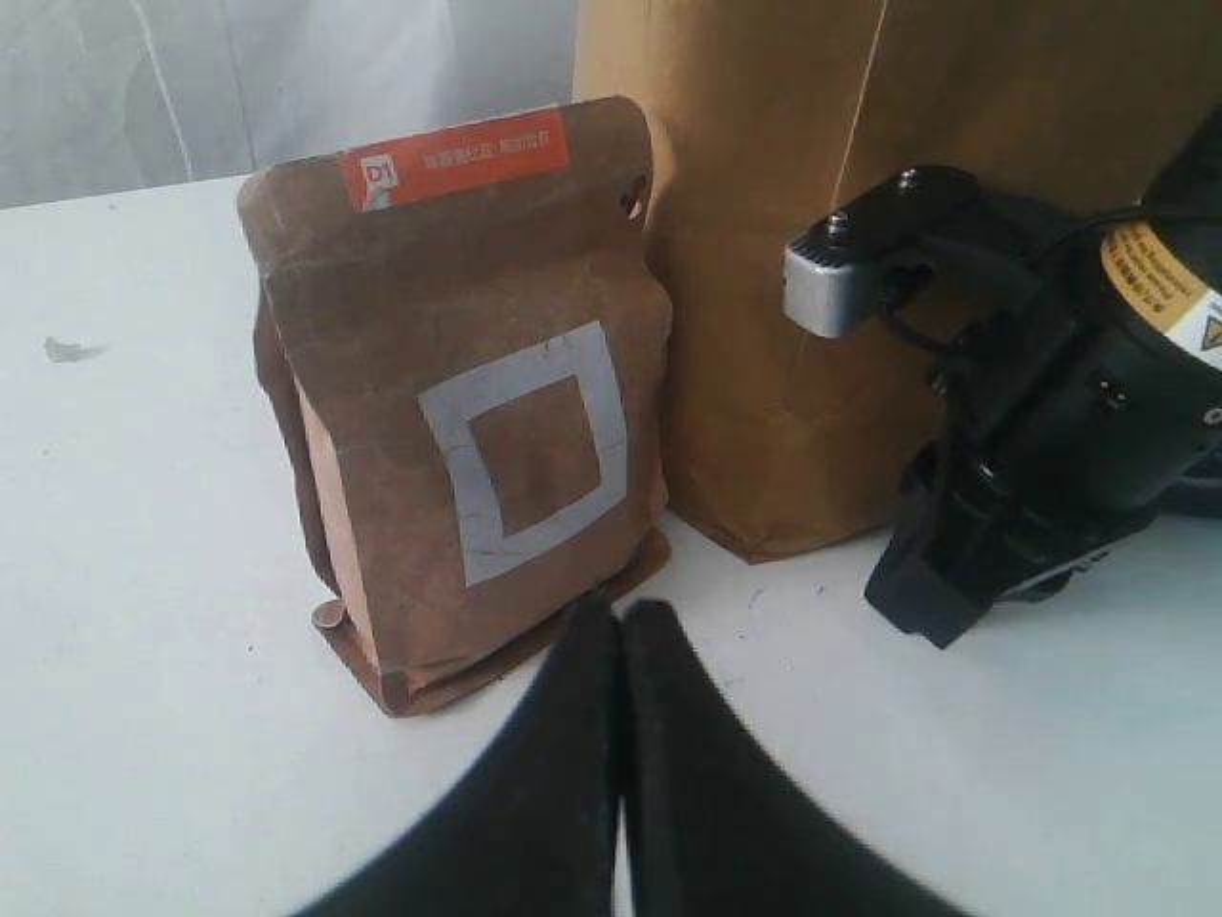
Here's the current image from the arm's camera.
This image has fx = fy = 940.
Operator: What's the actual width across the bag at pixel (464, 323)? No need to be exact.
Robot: ~116 mm.
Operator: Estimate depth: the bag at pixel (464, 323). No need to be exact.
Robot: ~248 mm.
